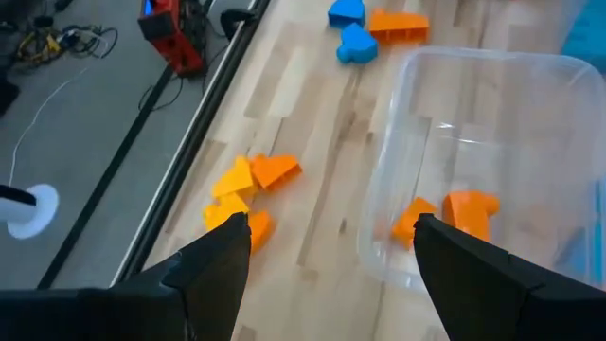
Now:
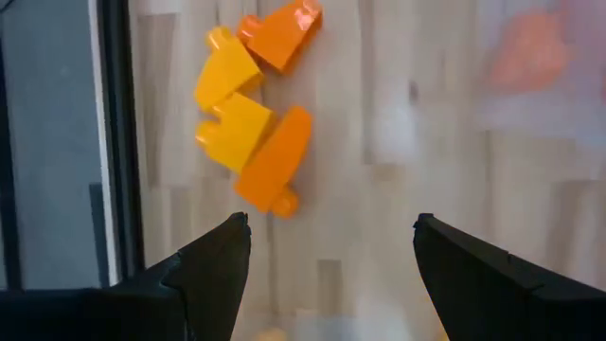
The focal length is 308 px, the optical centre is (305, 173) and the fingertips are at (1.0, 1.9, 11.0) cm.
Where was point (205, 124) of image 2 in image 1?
[211, 204]
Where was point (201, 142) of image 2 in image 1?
[205, 214]
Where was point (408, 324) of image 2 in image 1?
out of view
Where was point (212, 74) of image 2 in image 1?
[227, 178]
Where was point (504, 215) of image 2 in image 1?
out of view
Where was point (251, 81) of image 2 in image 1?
[246, 190]
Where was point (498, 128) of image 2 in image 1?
[389, 282]
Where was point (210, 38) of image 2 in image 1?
[236, 160]
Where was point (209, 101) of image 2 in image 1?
[219, 193]
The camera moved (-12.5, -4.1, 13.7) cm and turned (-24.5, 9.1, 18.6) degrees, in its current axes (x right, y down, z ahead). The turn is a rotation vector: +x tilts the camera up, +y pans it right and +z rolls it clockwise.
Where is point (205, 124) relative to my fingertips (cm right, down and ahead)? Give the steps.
In image 1: (211, 204)
Lens distortion: small
Corrected for the turn = (211, 204) rotated by (24.5, -9.1, -18.6) degrees = (145, 109)
Shift in x = 145 − 205 = -60 px
Pixels from centre = 145 − 305 = -160 px
Depth = (focal length × move right − pixels from centre × move ahead) / shift = (308 × (-12.5) − (-160) × 13.7) / (-60) = (-3850 − (-2192)) / (-60) = -1658 / (-60) = 27.6 cm
Right of the camera = (x − centre x) × depth / focal length = (205 − 305) × 27.6 / 308 = -9.0 cm
Down from the camera = (y − centre y) × depth / focal length = (124 − 173) × 27.6 / 308 = -4.4 cm
From the fingertips = (right, down, depth) − fingertips = (-9.0, -4.4, 27.6) − (1.0, 1.9, 11.0) = (-10.0, -6.3, 16.6) cm
Between the fingers? no
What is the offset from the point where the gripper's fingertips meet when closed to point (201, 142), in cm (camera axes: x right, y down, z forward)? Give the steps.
In image 1: (205, 214)
Lens distortion: small
Corrected for the turn = (205, 214) rotated by (24.5, -9.1, -18.6) degrees = (144, 121)
Shift in x = 144 − 201 = -57 px
Pixels from centre = 144 − 305 = -161 px
Depth = (focal length × move right − pixels from centre × move ahead) / shift = (308 × (-12.5) − (-161) × 13.7) / (-57) = (-3850 − (-2205.7)) / (-57) = -1644.3 / (-57) = 28.8 cm
Right of the camera = (x − centre x) × depth / focal length = (201 − 305) × 28.8 / 308 = -9.7 cm
Down from the camera = (y − centre y) × depth / focal length = (142 − 173) × 28.8 / 308 = -2.9 cm
From the fingertips = (right, down, depth) − fingertips = (-9.7, -2.9, 28.8) − (1.0, 1.9, 11.0) = (-10.7, -4.8, 17.8) cm
Between the fingers? no
